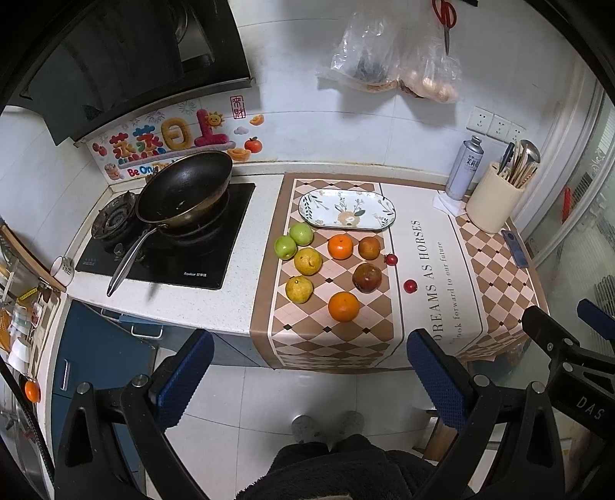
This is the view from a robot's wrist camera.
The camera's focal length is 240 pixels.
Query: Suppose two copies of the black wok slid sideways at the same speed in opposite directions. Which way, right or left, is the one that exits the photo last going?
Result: right
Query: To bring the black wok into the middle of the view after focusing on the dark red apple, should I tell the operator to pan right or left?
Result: left
